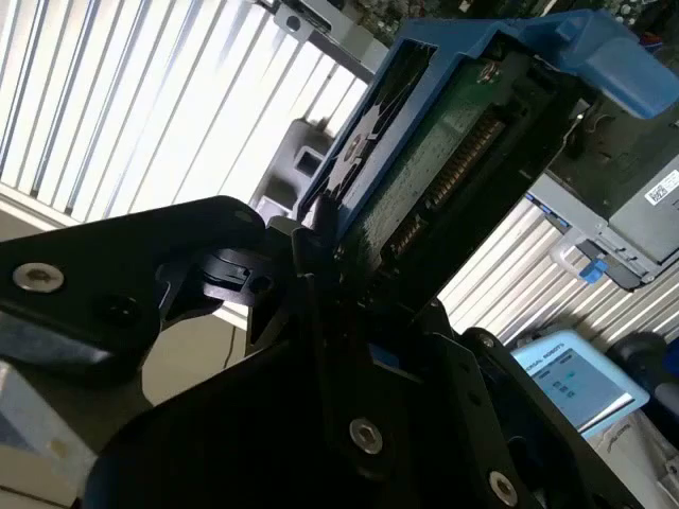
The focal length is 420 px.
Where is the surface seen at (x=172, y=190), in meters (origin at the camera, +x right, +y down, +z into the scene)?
(-0.194, -0.073, 0.491)

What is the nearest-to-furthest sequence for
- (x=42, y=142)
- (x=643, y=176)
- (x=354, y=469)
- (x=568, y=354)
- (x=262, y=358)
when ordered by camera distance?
(x=354, y=469)
(x=262, y=358)
(x=643, y=176)
(x=42, y=142)
(x=568, y=354)

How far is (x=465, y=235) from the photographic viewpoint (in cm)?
10.3

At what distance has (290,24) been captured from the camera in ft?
0.89

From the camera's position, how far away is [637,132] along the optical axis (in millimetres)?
339

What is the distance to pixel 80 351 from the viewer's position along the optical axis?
0.06 m

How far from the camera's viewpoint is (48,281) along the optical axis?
0.07 m

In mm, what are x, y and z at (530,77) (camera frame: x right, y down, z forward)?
(43, -38, 92)

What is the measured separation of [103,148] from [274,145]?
19.4 cm

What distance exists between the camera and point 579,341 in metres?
0.57

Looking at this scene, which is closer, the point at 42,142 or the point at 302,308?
the point at 302,308

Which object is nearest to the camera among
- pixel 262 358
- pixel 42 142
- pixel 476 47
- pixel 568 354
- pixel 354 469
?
pixel 354 469

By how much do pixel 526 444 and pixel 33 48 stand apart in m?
0.54

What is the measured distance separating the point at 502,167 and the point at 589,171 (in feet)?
1.07

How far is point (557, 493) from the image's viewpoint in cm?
8.5

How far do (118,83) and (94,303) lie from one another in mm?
449

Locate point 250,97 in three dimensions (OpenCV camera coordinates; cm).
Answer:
(-9.0, -16.2, 43.6)

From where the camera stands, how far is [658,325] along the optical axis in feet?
1.93

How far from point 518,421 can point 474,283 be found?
459 millimetres

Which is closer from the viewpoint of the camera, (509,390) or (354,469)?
(354,469)

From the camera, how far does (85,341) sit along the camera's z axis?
2.45 inches

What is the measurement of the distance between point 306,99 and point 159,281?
384 millimetres

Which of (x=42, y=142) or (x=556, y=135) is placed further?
(x=42, y=142)
